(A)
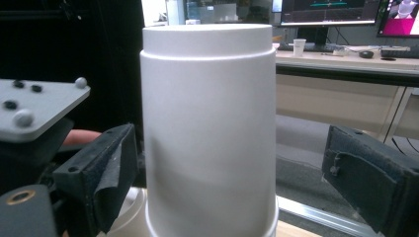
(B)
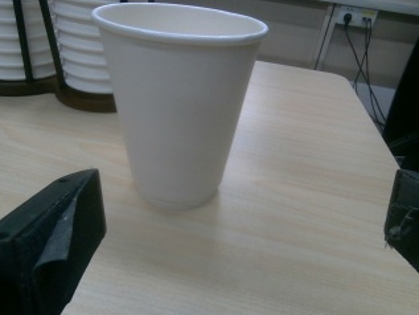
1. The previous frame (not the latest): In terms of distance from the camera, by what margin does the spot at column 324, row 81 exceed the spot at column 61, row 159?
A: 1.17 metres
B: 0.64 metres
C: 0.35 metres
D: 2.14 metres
A: 1.17 metres
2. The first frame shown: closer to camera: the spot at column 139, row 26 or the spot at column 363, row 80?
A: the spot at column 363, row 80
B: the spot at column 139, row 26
A: the spot at column 363, row 80
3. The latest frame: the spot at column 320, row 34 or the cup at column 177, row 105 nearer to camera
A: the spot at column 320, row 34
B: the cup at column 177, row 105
B: the cup at column 177, row 105
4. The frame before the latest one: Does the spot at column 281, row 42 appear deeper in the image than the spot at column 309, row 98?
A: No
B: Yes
B: Yes
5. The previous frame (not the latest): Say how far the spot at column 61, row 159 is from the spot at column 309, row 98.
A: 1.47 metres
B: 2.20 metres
A: 1.47 metres
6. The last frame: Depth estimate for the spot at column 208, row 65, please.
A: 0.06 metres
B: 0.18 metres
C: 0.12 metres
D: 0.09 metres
C: 0.12 metres
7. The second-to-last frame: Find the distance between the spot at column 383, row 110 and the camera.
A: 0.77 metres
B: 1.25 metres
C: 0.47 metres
B: 1.25 metres
